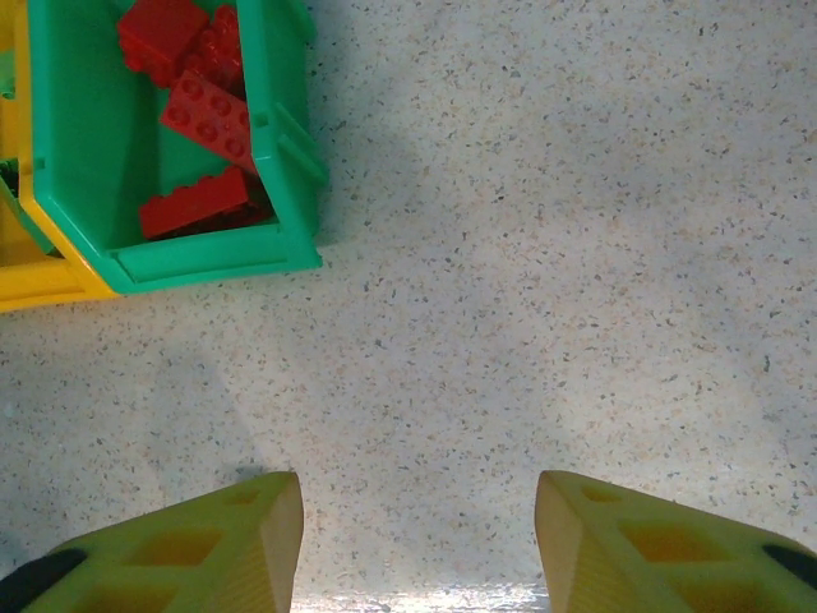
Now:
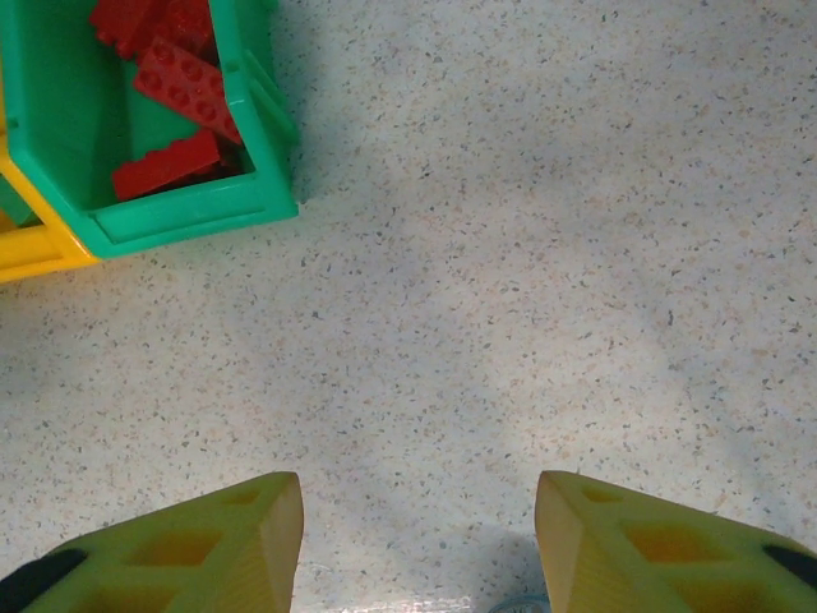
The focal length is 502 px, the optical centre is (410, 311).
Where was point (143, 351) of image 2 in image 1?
[198, 372]
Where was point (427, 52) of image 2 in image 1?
[503, 66]
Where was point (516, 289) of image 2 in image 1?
[595, 325]
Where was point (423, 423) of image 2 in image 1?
[490, 462]
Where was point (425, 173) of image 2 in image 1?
[499, 196]
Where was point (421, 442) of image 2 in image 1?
[488, 482]
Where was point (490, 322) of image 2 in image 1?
[566, 359]
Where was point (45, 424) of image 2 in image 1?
[99, 441]
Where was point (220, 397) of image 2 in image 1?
[276, 424]
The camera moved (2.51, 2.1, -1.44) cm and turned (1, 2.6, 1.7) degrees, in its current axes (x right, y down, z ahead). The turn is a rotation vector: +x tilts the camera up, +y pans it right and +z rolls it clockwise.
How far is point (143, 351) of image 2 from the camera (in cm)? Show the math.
Same point in image 1: (198, 372)
Lens distortion: small
Without the rotation = (198, 372) rotated by (-1, -2.6, -1.7) degrees = (172, 389)
Disparity in y = 389 - 351 = 38 px
Pixels from centre = 389 - 311 = 78 px
Depth = (focal length · move down - pixels from centre · move ahead) / disparity = (502 · 2.1 - 78 · (-1.44)) / 38 = (1054.2 - (-112.32)) / 38 = 1166.52 / 38 = 30.7 cm
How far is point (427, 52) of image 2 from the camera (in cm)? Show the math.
Same point in image 1: (503, 66)
Lens distortion: small
Without the rotation = (503, 66) rotated by (-1, -2.6, -1.7) degrees = (472, 76)
Disparity in x = 472 - 427 = 45 px
Pixels from centre = 472 - 410 = 62 px
Depth = (focal length · move right - pixels from centre · move ahead) / disparity = (502 · 2.51 - 62 · (-1.44)) / 45 = (1260.02 - (-89.28)) / 45 = 1349.3 / 45 = 30.0 cm
